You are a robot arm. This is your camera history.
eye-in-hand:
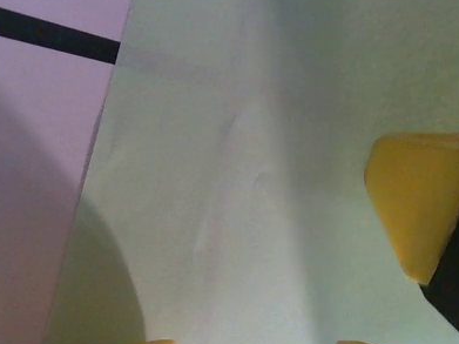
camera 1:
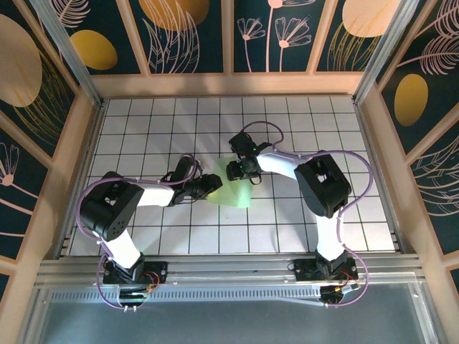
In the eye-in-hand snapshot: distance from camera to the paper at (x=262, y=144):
11 cm
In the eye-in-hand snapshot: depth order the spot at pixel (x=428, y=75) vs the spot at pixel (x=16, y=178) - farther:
The spot at pixel (x=428, y=75)
